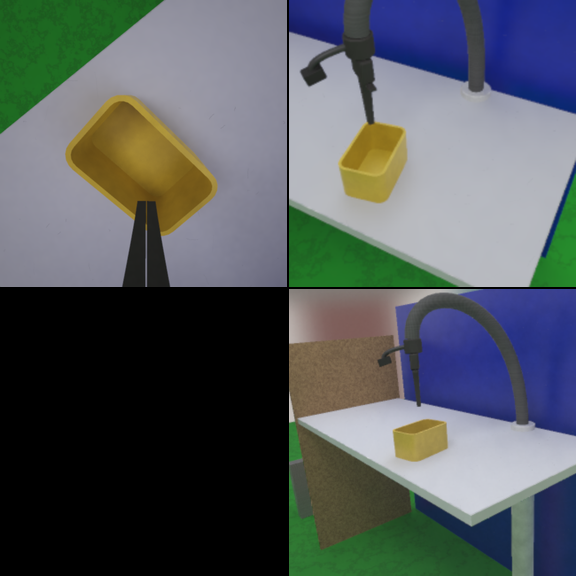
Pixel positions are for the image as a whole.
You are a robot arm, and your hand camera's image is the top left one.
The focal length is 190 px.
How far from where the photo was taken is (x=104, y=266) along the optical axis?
0.365 metres

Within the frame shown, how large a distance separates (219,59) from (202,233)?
0.296 meters

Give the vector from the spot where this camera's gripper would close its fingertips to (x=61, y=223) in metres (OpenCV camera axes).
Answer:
(-0.154, 0.094, 0.186)

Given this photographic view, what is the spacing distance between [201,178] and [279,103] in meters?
0.168

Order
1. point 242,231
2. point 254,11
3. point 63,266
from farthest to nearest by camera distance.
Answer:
point 63,266, point 242,231, point 254,11

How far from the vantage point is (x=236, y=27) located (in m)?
0.257

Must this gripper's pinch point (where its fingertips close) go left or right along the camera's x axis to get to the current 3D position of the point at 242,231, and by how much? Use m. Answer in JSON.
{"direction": "right", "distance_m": 0.179}

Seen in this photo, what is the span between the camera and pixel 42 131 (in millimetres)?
297

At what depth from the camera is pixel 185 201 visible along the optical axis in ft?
0.830

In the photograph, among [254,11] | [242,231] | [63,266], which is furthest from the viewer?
[63,266]

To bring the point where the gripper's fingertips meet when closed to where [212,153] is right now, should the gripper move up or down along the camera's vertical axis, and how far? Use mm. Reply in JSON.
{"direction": "up", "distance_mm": 38}

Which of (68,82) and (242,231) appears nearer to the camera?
(68,82)

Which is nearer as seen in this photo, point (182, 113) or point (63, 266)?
point (182, 113)

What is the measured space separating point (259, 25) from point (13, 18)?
1195mm

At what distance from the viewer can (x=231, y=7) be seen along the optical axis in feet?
0.824

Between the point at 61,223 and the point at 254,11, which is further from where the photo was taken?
the point at 61,223

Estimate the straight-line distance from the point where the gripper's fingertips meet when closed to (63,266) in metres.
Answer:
0.325

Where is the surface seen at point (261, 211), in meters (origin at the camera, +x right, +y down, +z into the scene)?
(0.210, 0.121, 0.329)

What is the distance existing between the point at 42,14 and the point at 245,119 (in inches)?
44.93

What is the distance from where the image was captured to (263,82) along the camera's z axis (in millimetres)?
275

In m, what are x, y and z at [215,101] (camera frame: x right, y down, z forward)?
(0.109, -0.064, 0.282)

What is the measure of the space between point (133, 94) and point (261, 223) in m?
0.320

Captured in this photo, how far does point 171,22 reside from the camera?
25.6 centimetres

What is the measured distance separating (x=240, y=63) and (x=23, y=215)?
440 millimetres

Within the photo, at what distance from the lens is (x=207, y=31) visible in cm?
25.9

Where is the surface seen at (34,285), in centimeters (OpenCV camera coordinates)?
(-22.3, 29.0, 37.9)

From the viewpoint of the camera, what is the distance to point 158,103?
28.4 cm
